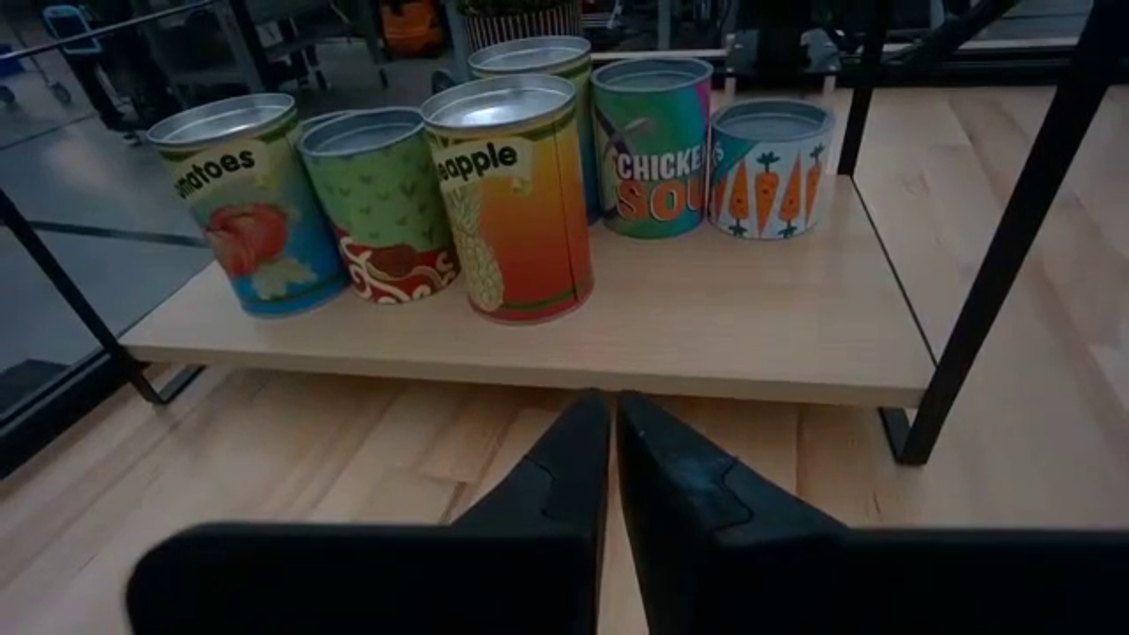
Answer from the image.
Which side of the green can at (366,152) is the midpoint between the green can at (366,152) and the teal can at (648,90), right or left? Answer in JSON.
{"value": "right"}
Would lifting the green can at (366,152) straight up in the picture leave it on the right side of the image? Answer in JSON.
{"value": "no"}
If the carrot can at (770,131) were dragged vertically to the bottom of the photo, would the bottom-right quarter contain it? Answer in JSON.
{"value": "yes"}
